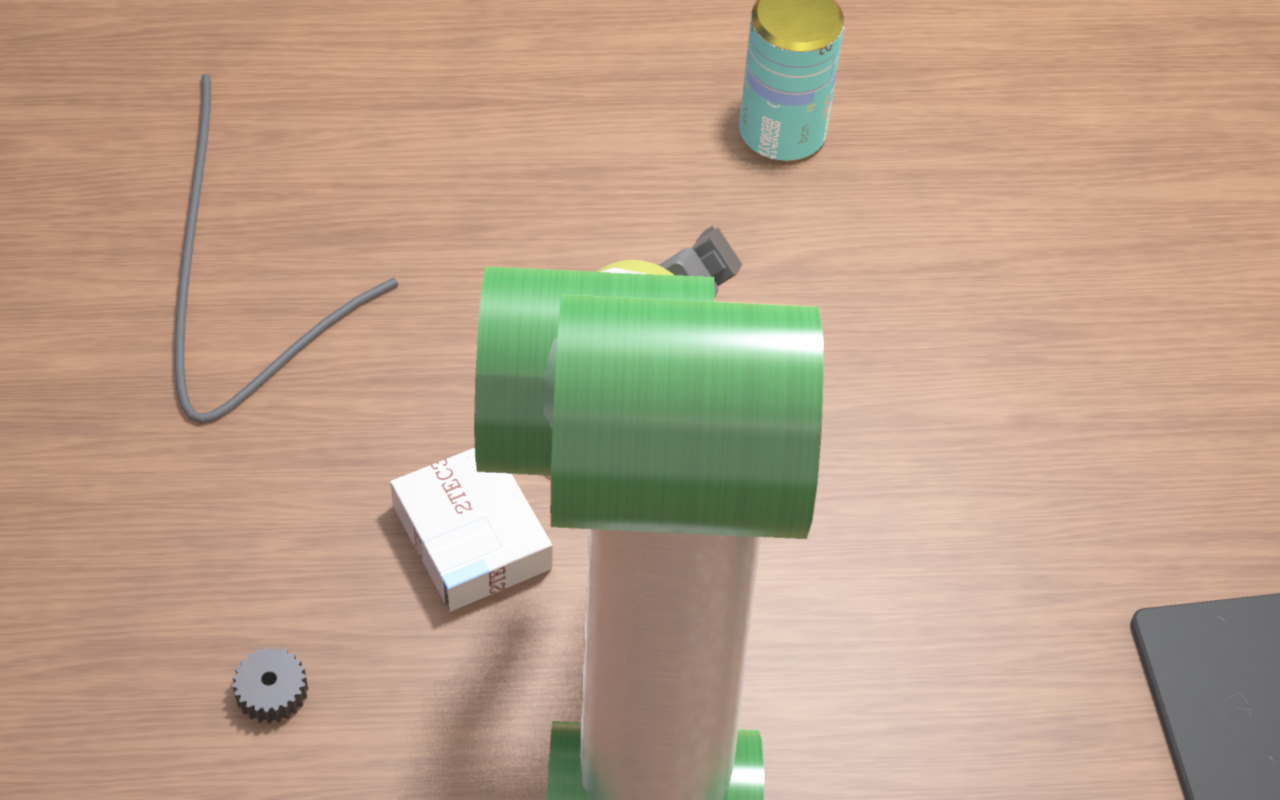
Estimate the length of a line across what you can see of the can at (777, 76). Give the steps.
Actual size: about 6.4 cm
Opposite edges: (745, 73), (834, 83)
Apparent size = sqrt((834 - 745)^2 + (83 - 73)^2) = 90 px
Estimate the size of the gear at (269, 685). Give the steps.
Actual size: about 4.4 cm
Opposite edges: (234, 692), (306, 678)
Apparent size = sqrt((306 - 234)^2 + (692 - 678)^2) = 73 px
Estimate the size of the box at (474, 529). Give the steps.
Actual size: about 9.4 cm
Opposite edges: (438, 462), (505, 587)
Apparent size = sqrt((505 - 438)^2 + (587 - 462)^2) = 142 px
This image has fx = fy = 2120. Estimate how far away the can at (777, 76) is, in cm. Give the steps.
Depth = focal length * actual size / apparent size = 2120 * 6.4 / 90 = 150.8 cm
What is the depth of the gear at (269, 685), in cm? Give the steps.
Depth = focal length * actual size / apparent size = 2120 * 4.4 / 73 = 127.8 cm
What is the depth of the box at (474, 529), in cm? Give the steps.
Depth = focal length * actual size / apparent size = 2120 * 9.4 / 142 = 140.3 cm
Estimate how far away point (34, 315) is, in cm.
146.6
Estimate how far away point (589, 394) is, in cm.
82.3
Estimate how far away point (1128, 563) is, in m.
1.381
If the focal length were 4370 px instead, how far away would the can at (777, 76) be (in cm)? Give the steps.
Depth = focal length * actual size / apparent size = 4370 * 6.4 / 90 = 310.8 cm
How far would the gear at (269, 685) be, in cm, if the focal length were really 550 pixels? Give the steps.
Depth = focal length * actual size / apparent size = 550 * 4.4 / 73 = 33.2 cm
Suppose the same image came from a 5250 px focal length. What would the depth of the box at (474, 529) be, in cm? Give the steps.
Depth = focal length * actual size / apparent size = 5250 * 9.4 / 142 = 347.5 cm
